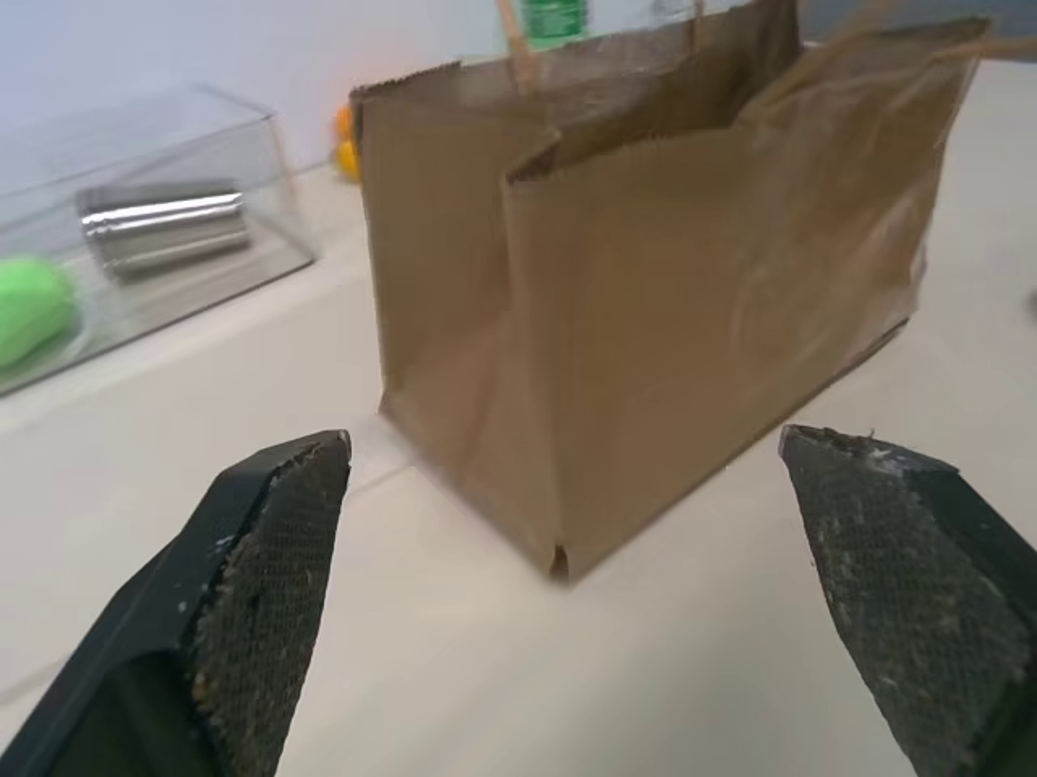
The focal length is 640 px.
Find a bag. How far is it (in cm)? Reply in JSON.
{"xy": [632, 258], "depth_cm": 16.6}
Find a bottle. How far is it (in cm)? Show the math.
Pixel: (556, 23)
Edge pixels: (525, 25), (585, 25)
Apparent span = 585 - 525 = 60 px
True span: about 5.5 cm
Depth = focal length * true span / apparent span = 640 * 5.5 / 60 = 58.7 cm
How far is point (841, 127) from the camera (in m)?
0.201
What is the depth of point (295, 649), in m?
0.077
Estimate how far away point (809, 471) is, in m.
0.094
